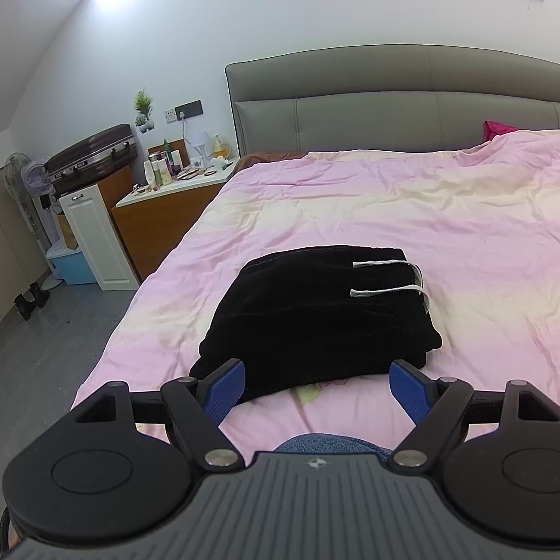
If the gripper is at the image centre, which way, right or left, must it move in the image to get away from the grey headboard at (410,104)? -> left
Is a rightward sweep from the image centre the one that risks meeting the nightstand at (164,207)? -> no
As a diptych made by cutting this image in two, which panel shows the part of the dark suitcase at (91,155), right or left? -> left
